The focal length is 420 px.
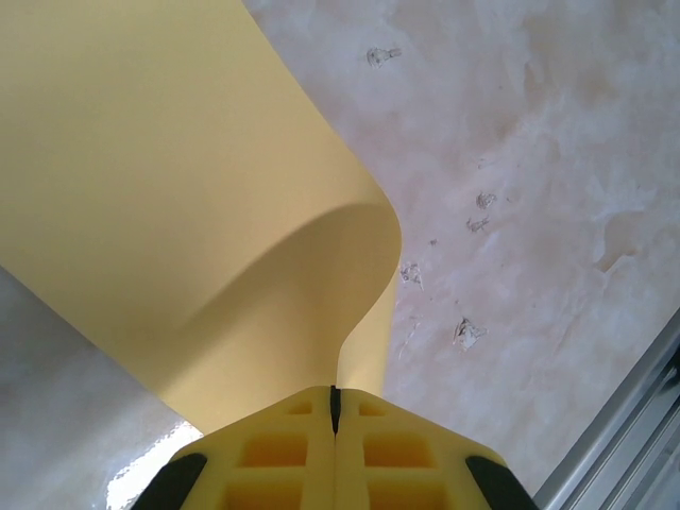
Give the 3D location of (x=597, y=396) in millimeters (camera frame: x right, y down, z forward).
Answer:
(144, 75, 224)

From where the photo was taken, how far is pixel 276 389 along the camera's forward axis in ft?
0.46

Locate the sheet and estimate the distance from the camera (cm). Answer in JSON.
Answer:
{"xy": [159, 181], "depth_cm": 11.8}

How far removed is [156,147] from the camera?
117mm

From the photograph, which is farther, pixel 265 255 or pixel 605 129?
pixel 605 129

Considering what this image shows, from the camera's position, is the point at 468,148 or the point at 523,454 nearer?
the point at 468,148

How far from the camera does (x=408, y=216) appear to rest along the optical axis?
0.516 feet

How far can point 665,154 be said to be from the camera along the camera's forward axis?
0.23 metres

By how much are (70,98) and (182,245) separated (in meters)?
0.05

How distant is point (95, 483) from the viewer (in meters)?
0.12

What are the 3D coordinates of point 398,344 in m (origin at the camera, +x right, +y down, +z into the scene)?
(0.026, 0.033, 0.162)

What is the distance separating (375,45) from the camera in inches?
5.66

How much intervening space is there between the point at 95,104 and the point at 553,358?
21.6 cm

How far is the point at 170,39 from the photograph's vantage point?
0.12 metres

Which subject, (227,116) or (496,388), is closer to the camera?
(227,116)

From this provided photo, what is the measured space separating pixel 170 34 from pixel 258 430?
10.7 cm

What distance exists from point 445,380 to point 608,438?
0.13 m

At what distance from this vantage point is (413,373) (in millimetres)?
166
